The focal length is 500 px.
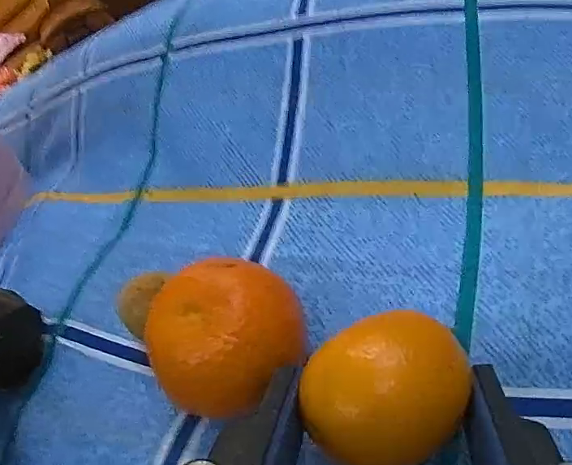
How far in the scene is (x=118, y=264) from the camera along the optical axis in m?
0.208

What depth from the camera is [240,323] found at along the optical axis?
12.5 centimetres

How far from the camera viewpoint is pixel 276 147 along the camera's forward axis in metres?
0.211

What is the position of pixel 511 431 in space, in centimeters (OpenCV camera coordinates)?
(4.1, 3.8, 8.2)

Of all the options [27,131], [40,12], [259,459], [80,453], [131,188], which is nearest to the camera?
[259,459]

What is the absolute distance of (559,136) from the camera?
0.526 feet

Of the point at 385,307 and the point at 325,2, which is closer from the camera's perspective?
the point at 385,307

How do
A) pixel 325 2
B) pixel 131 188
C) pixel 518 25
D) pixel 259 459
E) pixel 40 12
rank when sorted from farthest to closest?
pixel 40 12 → pixel 131 188 → pixel 325 2 → pixel 518 25 → pixel 259 459

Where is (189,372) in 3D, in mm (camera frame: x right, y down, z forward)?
(-26, 36, 126)

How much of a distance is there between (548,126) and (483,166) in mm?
30

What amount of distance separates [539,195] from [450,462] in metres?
0.097

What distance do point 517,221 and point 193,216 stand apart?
132mm

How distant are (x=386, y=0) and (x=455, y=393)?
0.172 metres

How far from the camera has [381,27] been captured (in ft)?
0.652

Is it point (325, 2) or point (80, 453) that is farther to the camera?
point (325, 2)

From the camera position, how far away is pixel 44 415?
0.163 m

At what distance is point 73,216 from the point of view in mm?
250

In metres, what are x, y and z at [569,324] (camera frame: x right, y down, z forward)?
(0.080, 0.026, 0.123)

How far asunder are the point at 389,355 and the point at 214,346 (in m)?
0.047

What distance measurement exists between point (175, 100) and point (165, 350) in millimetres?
151

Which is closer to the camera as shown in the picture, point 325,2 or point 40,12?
point 325,2

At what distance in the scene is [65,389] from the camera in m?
0.169

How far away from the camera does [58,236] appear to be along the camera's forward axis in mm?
241
